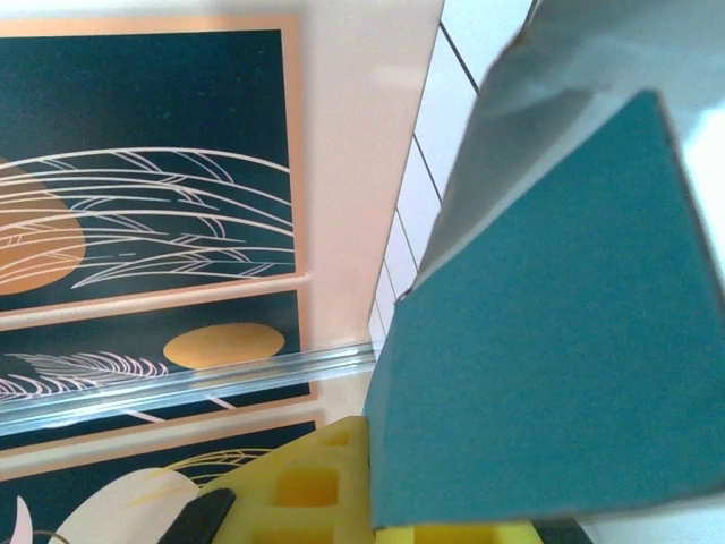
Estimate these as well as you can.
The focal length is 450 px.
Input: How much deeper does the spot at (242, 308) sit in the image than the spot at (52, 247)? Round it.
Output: roughly 18 cm
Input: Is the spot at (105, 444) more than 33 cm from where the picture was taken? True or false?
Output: true
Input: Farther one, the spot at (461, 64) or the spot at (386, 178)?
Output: the spot at (386, 178)
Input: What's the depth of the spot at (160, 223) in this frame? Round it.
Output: roughly 43 cm
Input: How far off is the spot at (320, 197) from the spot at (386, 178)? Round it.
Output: roughly 7 cm
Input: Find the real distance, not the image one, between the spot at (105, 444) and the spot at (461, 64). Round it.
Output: roughly 74 cm
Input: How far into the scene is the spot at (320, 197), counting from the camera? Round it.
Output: roughly 45 cm
